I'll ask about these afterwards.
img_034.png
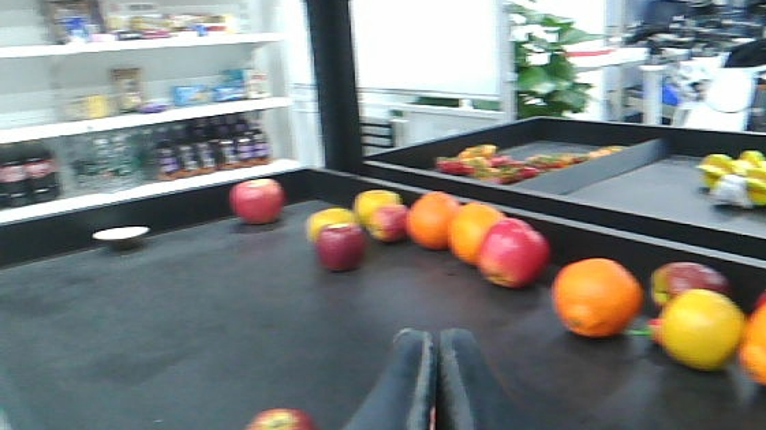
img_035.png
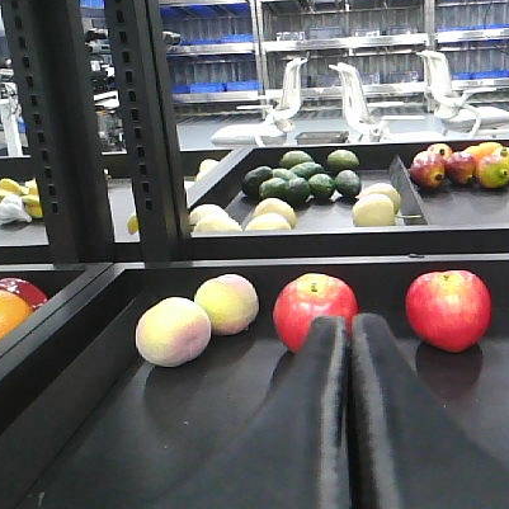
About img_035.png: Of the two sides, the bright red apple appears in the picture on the right.
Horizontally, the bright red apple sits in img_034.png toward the left.
